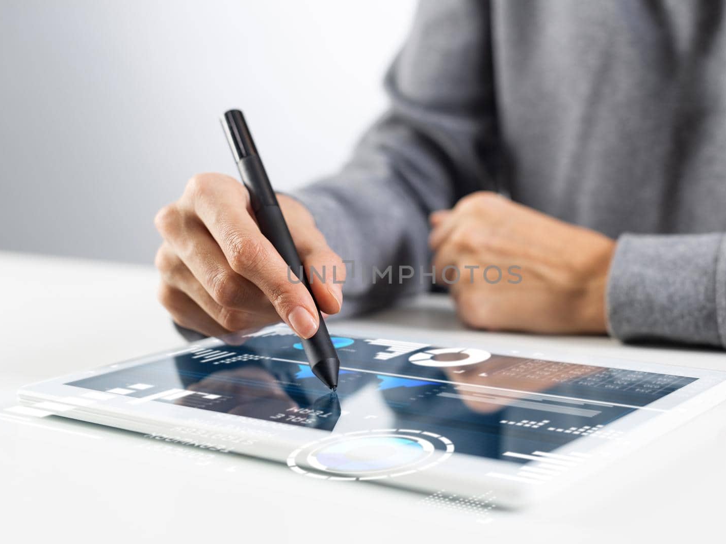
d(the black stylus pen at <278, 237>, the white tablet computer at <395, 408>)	14.2 centimeters.
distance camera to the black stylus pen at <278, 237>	62.8 centimeters.
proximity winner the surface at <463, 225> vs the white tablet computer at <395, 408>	The white tablet computer at <395, 408>.
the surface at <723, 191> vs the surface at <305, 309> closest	The surface at <305, 309>.
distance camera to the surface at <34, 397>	55.2 centimeters.
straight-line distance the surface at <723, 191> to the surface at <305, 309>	41.2 centimeters.
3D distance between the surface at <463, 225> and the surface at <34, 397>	33.6 centimeters.
